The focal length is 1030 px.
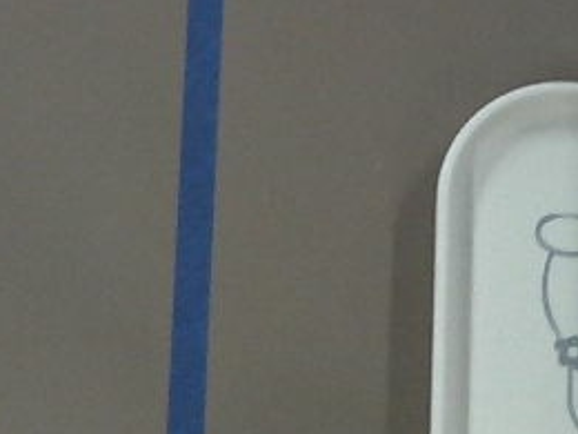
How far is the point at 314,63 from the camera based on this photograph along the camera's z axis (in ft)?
0.969

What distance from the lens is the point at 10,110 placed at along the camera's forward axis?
0.297 metres

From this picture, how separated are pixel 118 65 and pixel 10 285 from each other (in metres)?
0.067

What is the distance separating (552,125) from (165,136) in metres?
0.109

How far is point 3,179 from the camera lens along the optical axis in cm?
29.4

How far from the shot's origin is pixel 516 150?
0.287 metres

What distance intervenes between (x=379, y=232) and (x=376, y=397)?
0.045 m

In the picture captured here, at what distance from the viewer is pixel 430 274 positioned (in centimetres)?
28.7

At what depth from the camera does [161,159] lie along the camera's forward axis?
293 mm

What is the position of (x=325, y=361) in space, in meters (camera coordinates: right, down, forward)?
(0.010, 0.040, 0.284)

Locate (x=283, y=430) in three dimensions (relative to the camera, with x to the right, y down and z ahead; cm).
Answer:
(-0.1, 5.8, 28.2)

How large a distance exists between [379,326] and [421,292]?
1.5 cm

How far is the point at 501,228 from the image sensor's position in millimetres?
285

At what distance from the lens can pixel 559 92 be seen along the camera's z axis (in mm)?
282

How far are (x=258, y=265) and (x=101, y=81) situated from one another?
0.068 metres

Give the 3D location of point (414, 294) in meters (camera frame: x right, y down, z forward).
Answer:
(0.035, 0.022, 0.286)

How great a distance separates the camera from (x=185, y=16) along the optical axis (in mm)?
298

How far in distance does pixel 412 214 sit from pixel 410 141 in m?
0.021
